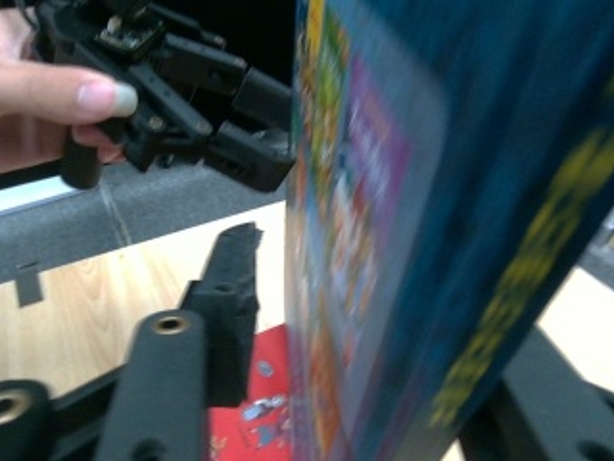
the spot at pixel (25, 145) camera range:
21.9 centimetres
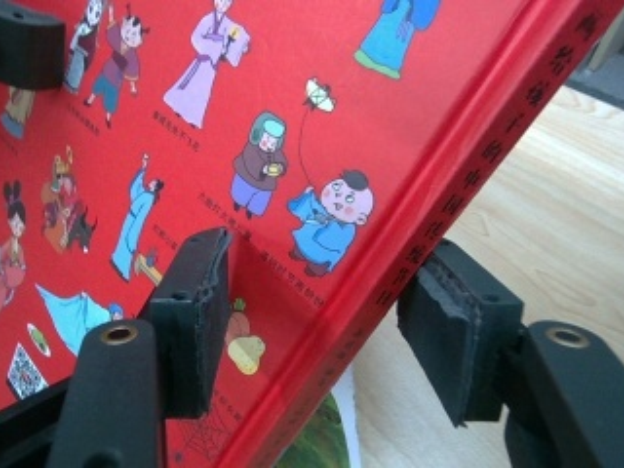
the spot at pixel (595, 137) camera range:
35.8 centimetres
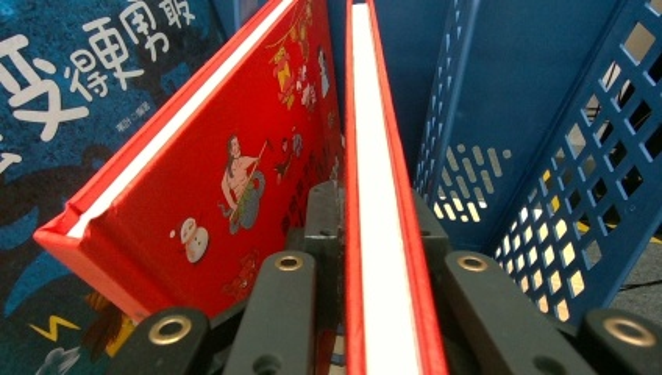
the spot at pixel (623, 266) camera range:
13.8 centimetres
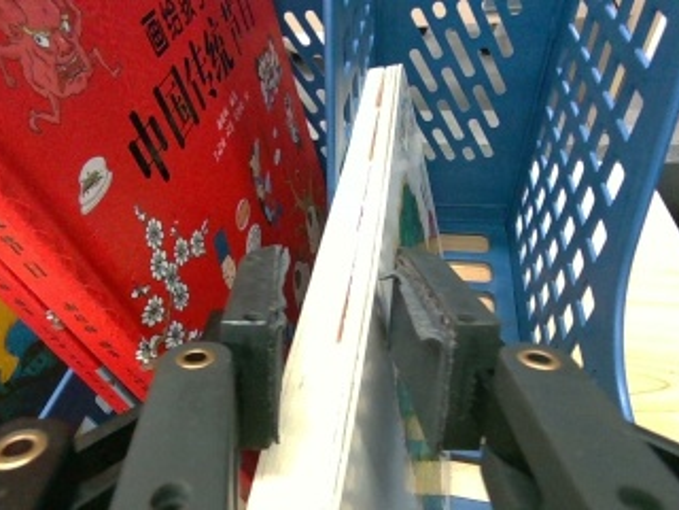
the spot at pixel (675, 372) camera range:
23.1 centimetres
